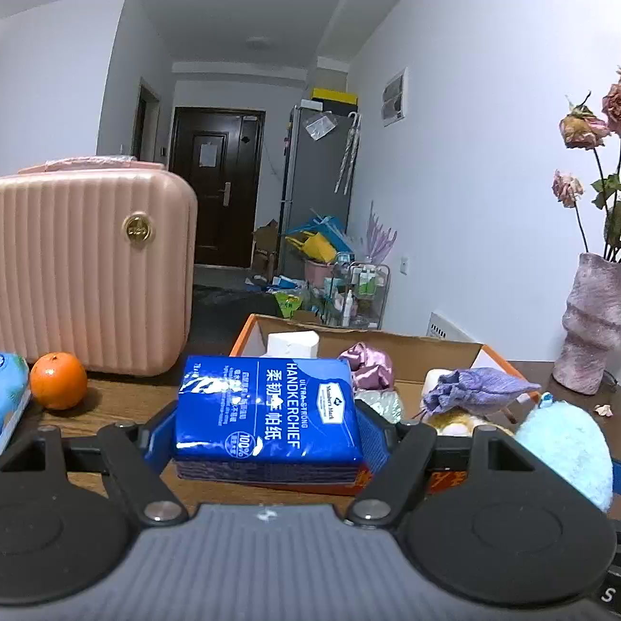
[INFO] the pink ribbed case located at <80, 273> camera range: 13.1 in
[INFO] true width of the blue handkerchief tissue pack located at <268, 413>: 2.6 in
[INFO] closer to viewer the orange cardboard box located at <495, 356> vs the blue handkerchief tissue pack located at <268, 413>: The blue handkerchief tissue pack
